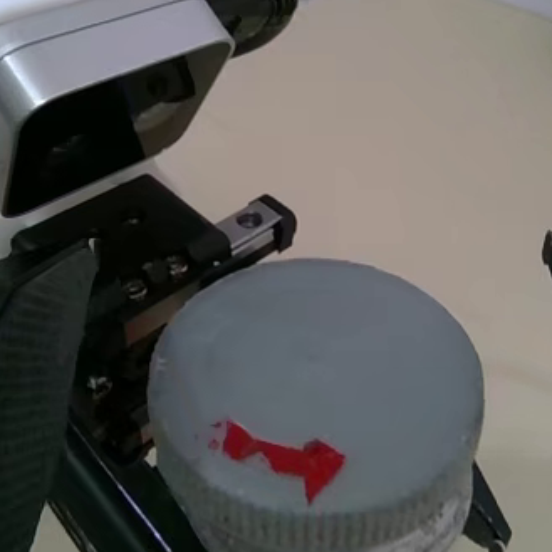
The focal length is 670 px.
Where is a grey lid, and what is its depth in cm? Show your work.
Position in the image: (316, 421)
Opposite edges: (150, 405), (482, 405)
Apparent size = 482 - 150 = 332 px
Actual size ≈ 4.6 cm
Depth = focal length * actual size / apparent size = 670 * 4.6 / 332 = 9.3 cm
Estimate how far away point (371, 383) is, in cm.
9.2
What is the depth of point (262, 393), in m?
0.091
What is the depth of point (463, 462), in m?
0.088
